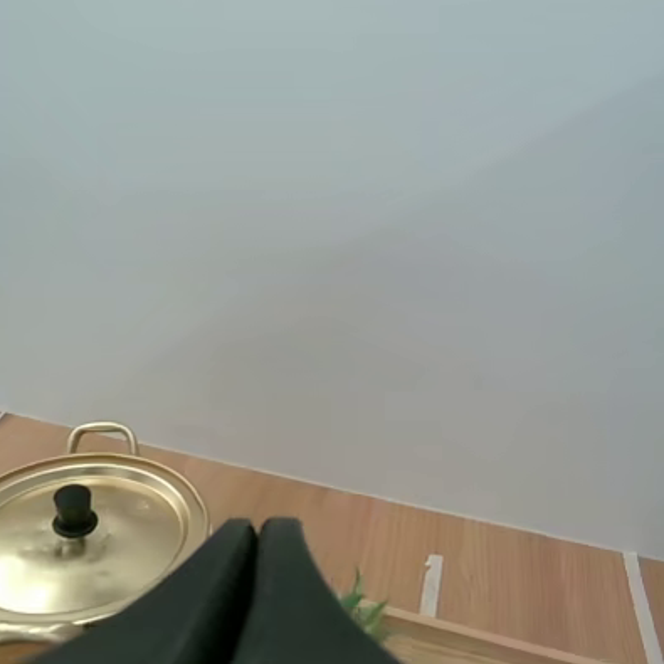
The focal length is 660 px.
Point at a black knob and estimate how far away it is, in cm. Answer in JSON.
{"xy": [74, 516], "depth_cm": 41.1}
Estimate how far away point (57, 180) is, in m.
0.54
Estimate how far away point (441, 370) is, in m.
0.54
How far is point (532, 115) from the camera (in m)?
0.43
